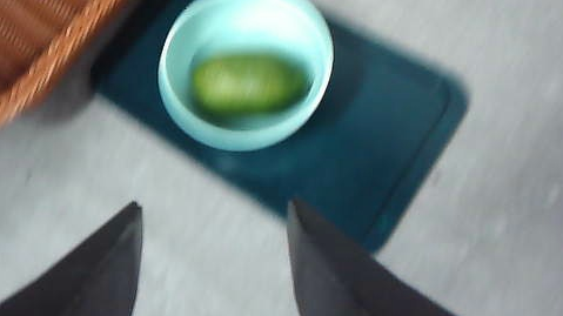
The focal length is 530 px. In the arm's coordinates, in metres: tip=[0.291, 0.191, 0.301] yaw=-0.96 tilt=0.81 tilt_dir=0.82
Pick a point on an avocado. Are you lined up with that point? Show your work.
Avocado: at (247, 83)
Where the gripper would land if lowered vertically: (294, 291)
Gap right in the picture ≈ -0.021 m
Gap up in the picture ≈ 0.131 m
Picture right, in the arm's axes = (cos(yaw), sin(yaw)) = (cos(-0.96), sin(-0.96)) = (0.574, -0.819)
Picture up, in the arm's axes = (-sin(yaw), cos(yaw)) = (0.819, 0.574)
Move = gap right × picture right + gap up × picture up = -0.021 × (0.574, -0.819) + 0.131 × (0.819, 0.574) = (0.095, 0.092) m
Goal = tip + move = (0.291, 0.191) + (0.095, 0.092) = (0.386, 0.283) m
Distance to move = √(0.095² + 0.092²) = 0.132 m
Lined up (within 0.02 m)? 0.132 ≥ 0.02, so no
